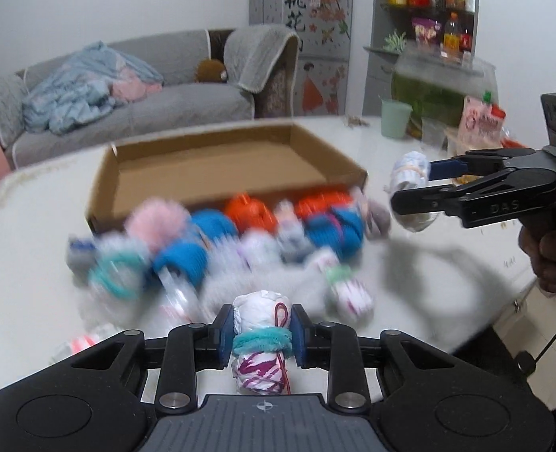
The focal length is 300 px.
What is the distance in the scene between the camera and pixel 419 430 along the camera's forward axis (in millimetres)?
44

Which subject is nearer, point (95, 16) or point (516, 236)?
point (516, 236)

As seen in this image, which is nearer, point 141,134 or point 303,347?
point 303,347

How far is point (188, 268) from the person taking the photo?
0.225 meters

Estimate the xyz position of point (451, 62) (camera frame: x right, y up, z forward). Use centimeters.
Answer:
(39.8, 38.0, 52.5)

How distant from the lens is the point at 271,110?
4.581ft

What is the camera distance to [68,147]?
0.993 metres

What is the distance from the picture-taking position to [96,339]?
0.175 meters

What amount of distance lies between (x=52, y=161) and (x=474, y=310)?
2.548ft

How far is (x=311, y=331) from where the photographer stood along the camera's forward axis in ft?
0.357

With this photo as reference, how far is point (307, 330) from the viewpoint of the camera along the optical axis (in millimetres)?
110

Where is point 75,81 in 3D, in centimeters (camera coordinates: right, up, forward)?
(-95.9, 72.0, 106.7)

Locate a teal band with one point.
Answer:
(262, 341)

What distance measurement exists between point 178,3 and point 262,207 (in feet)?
6.048

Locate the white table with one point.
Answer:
(6, 261)

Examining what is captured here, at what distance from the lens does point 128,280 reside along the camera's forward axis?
8.05 inches

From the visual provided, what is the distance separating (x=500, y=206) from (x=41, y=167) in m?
0.736

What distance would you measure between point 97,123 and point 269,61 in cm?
80.0

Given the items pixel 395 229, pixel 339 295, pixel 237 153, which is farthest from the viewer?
pixel 237 153
